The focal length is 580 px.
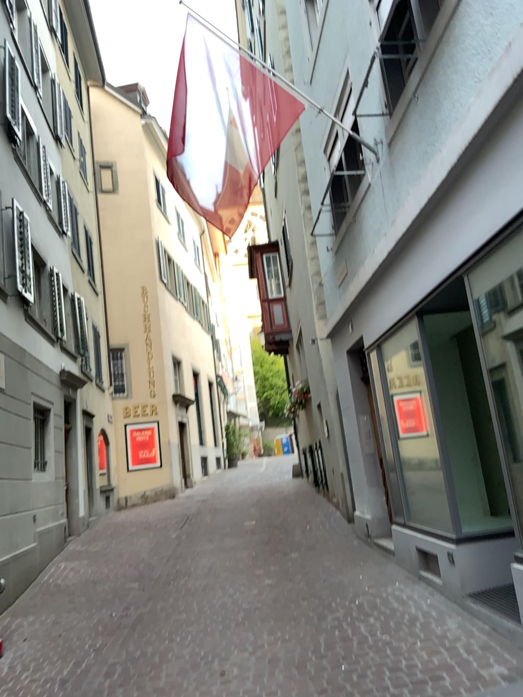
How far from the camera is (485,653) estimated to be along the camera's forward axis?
140 inches

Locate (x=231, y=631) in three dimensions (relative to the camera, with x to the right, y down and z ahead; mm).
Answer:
(-247, 2271, 4652)

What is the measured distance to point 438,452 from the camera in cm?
465

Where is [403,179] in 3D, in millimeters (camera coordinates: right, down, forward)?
(1118, -1327, 4648)

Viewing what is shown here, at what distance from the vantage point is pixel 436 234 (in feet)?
13.8

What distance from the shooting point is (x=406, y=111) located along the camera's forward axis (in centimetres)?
471

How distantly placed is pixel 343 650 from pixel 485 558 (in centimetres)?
132

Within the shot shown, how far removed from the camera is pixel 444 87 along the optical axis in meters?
3.81

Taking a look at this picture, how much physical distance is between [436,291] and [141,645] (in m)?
3.59

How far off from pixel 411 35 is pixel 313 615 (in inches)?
177

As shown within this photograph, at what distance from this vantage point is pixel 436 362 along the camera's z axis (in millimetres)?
4711

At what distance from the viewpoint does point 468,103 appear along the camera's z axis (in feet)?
10.9

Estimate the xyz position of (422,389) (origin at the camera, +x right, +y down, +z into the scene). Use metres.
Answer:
(1.35, 0.36, 4.93)

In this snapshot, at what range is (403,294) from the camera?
4.96m

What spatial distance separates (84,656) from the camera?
462cm
